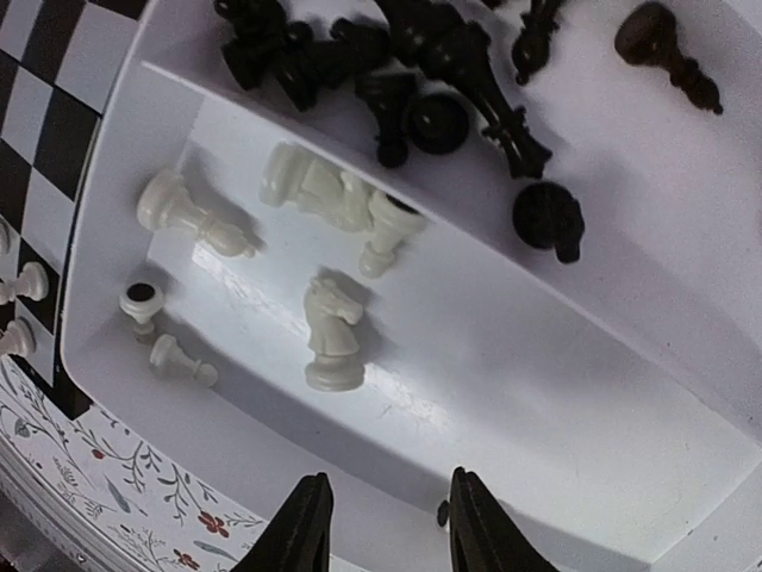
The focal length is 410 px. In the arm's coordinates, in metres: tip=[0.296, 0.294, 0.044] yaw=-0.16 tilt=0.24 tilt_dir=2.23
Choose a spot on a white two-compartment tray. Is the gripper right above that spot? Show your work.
White two-compartment tray: pixel (522, 368)
Going straight down, the gripper lands at: (405, 415)
Offset right in the picture ≈ 0.035 m
Offset up in the picture ≈ 0.019 m
Picture right, in the arm's axes = (cos(yaw), sin(yaw)) = (cos(-0.16), sin(-0.16)) = (0.987, -0.159)
Picture up, in the arm's axes = (-sin(yaw), cos(yaw)) = (0.159, 0.987)
Move = offset right × picture right + offset up × picture up = 0.035 × (0.987, -0.159) + 0.019 × (0.159, 0.987) = (0.038, 0.013) m
New position = tip + move = (0.296, 0.294) + (0.038, 0.013) = (0.334, 0.307) m
Distance to move = √(0.038² + 0.013²) = 0.040 m
Lined up (within 0.02 m)? 0.040 ≥ 0.02, so no
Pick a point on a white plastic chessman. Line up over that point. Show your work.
White plastic chessman: pixel (164, 207)
Going straight down, the gripper lands at: (405, 415)
Offset right in the picture ≈ -0.066 m
Offset up in the picture ≈ 0.070 m
Picture right, in the arm's axes = (cos(yaw), sin(yaw)) = (cos(-0.16), sin(-0.16)) = (0.987, -0.159)
Picture up, in the arm's axes = (-sin(yaw), cos(yaw)) = (0.159, 0.987)
Move = offset right × picture right + offset up × picture up = -0.066 × (0.987, -0.159) + 0.070 × (0.159, 0.987) = (-0.054, 0.080) m
New position = tip + move = (0.296, 0.294) + (-0.054, 0.080) = (0.242, 0.374) m
Distance to move = √((-0.054)² + 0.080²) = 0.097 m
Lined up before the move (within 0.02 m)? 0.097 ≥ 0.02, so no
